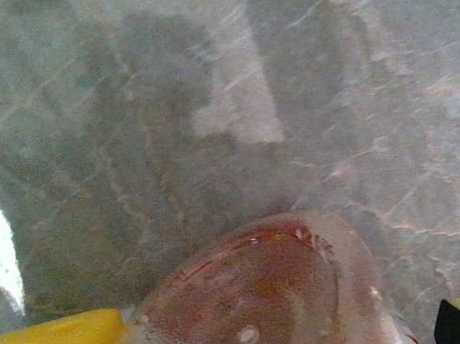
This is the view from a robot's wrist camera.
Operator: Depth estimate for the spot at <251, 326>, please. (Unit: mm) Format: JSON
Robot: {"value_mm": 79}
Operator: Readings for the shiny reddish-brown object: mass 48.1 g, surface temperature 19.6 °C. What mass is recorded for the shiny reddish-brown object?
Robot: 48.1 g
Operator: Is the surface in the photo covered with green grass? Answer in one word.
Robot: No
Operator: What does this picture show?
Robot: A shiny, reddish-brown, see-through-looking object lies on a grey stone-like surface with pale veins, with something yellow at the lower left.
Operator: Side offset from my fingertips to the spot at <251, 326> in mm? Format: JSON Positive means left.
Robot: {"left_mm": 6}
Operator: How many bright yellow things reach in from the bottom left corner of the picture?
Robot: There is one.
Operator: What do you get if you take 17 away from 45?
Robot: 28
